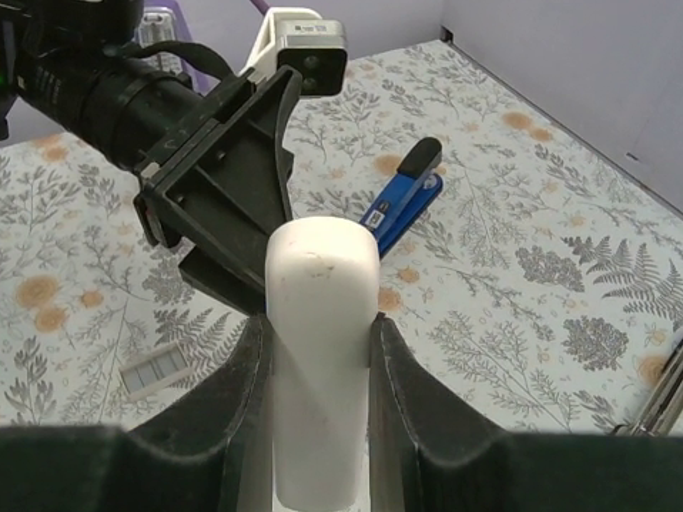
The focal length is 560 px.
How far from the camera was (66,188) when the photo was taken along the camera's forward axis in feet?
2.07

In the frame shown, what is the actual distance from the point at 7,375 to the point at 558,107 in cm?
72.5

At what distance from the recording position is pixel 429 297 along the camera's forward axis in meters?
0.54

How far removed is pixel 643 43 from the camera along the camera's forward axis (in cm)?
63.5

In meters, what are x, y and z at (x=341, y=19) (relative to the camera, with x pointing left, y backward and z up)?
(0.000, -0.842, 0.356)

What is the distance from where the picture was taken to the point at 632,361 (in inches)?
19.44

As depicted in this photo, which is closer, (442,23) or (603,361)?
(603,361)

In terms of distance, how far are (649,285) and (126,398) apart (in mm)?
499

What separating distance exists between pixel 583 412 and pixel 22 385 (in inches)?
18.33

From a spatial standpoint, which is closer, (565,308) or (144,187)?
(144,187)

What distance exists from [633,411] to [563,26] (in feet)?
1.64

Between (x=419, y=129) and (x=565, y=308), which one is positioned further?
(x=419, y=129)

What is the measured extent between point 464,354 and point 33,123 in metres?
0.60

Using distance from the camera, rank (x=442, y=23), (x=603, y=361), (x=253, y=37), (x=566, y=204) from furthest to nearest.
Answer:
(x=442, y=23)
(x=253, y=37)
(x=566, y=204)
(x=603, y=361)

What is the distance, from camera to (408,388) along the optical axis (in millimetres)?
95

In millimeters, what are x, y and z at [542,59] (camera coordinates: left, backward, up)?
(-275, -770, 270)

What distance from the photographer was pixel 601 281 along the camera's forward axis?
556mm

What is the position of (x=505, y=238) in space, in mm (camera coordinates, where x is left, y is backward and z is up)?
(-173, -593, 18)

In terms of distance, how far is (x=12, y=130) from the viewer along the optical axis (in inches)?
27.43

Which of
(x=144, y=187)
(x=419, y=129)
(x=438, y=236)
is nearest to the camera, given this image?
(x=144, y=187)

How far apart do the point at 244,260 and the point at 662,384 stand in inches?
14.71

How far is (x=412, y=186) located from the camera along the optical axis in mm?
578

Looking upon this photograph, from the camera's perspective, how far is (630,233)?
60.5cm
